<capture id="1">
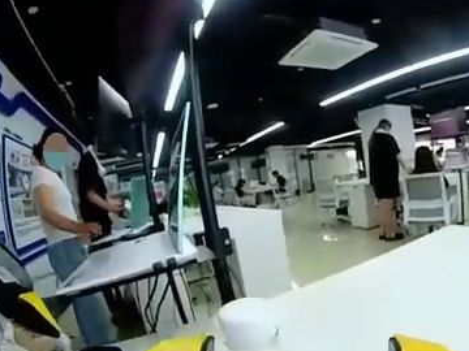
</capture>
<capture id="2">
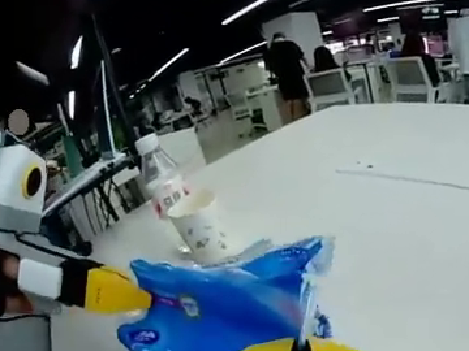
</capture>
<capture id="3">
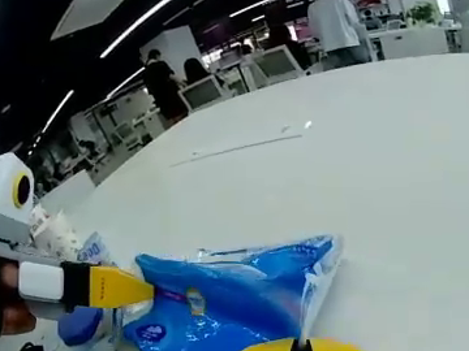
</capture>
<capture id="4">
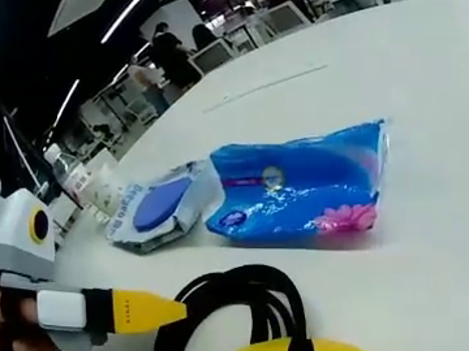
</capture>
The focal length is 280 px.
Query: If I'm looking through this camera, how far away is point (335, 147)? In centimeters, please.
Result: 16cm from the camera.
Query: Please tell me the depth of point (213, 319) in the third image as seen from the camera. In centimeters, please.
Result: Close to 14cm.
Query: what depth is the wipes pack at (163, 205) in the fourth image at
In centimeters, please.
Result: Its depth is about 31cm.
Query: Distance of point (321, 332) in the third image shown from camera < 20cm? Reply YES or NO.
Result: YES
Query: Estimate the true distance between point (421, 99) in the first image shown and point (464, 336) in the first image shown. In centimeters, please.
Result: About 623cm.
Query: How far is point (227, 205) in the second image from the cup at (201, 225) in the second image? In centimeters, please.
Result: Around 19cm, point to point.
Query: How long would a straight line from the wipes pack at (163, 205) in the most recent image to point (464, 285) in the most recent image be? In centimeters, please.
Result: Estimated: 29cm.
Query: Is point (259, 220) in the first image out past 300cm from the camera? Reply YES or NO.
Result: NO
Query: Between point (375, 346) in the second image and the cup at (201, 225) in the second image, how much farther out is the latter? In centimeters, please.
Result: The gap is 17cm.
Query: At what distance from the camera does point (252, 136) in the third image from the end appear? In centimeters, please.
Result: Its depth is about 484cm.
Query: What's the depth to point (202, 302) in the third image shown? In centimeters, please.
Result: 15cm.
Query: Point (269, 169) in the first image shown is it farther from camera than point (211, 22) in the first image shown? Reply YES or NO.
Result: YES
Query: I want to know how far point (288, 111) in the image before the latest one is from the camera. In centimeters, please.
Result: The camera is 55cm from point (288, 111) in the image before the latest one.
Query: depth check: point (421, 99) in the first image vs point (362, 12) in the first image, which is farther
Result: Farther: point (421, 99) in the first image
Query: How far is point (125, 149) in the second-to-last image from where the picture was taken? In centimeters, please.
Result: 509cm from the camera.
